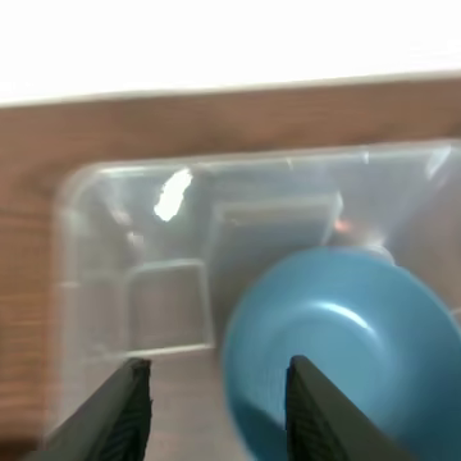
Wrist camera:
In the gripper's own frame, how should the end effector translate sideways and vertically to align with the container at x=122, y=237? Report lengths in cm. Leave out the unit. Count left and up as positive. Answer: [6.2, -6.6]
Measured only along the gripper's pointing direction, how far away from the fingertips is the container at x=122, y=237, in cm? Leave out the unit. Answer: 20.0
